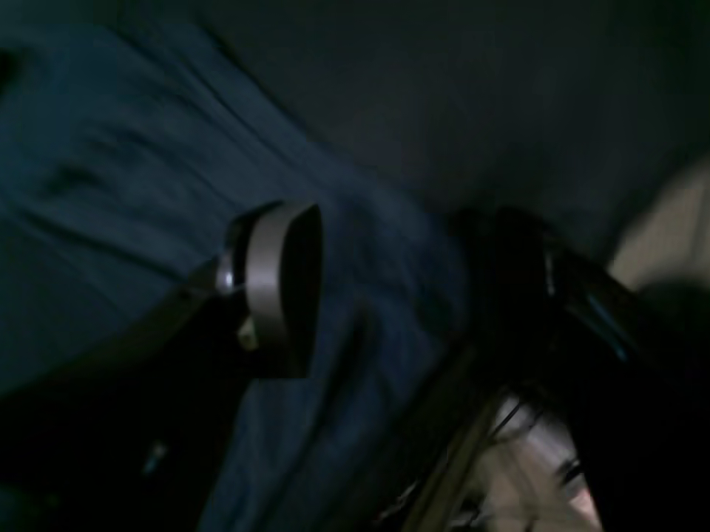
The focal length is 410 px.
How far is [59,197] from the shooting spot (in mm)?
284

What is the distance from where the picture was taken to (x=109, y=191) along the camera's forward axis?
0.871ft

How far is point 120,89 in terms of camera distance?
248 millimetres

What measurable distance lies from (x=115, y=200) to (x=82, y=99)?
0.207 ft

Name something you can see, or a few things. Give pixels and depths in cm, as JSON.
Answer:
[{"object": "shirt", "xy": [76, 222], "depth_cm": 28.3}]

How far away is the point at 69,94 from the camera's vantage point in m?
0.267

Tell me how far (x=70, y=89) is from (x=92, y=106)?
21 millimetres

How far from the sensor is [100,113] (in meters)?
0.257

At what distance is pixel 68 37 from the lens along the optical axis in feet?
0.846

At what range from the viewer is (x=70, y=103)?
0.267 metres

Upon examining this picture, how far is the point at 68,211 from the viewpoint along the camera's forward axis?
0.283 meters

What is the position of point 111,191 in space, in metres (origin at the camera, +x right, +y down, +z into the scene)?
(-0.146, -0.045, 0.264)

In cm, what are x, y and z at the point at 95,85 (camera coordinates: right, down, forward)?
(-15.1, -10.6, 25.5)
